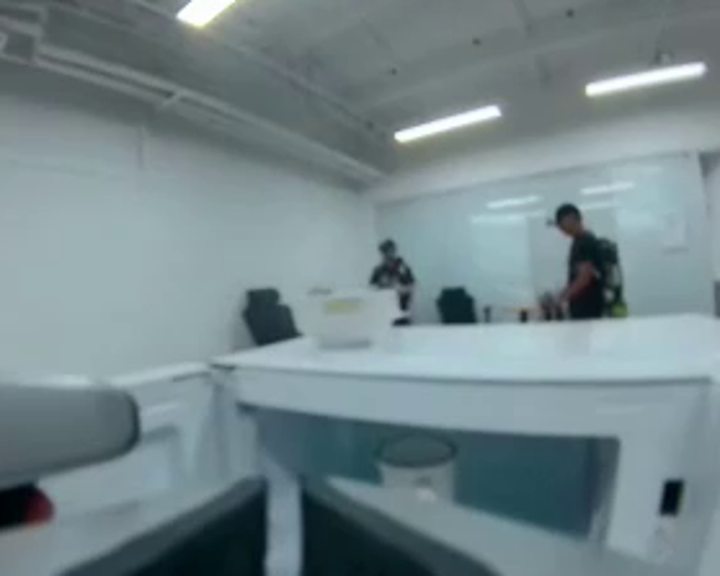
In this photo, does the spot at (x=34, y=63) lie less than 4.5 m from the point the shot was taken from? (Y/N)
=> Y.
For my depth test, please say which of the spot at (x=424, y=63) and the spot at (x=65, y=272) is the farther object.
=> From the camera's viewpoint, the farther of the spot at (x=424, y=63) and the spot at (x=65, y=272) is the spot at (x=424, y=63).
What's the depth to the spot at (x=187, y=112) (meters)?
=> The depth at the spot at (x=187, y=112) is 3.13 m.
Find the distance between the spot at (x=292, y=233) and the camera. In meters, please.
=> The camera's distance to the spot at (x=292, y=233) comes out to 4.67 m.
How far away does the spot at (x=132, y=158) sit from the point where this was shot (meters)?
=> Relative to the camera, the spot at (x=132, y=158) sits at a depth of 3.00 m.
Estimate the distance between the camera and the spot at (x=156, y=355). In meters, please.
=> Seen from the camera, the spot at (x=156, y=355) lies at a depth of 3.06 m.
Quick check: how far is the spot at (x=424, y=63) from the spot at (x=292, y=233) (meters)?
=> The spot at (x=424, y=63) and the spot at (x=292, y=233) are 2.69 m apart.
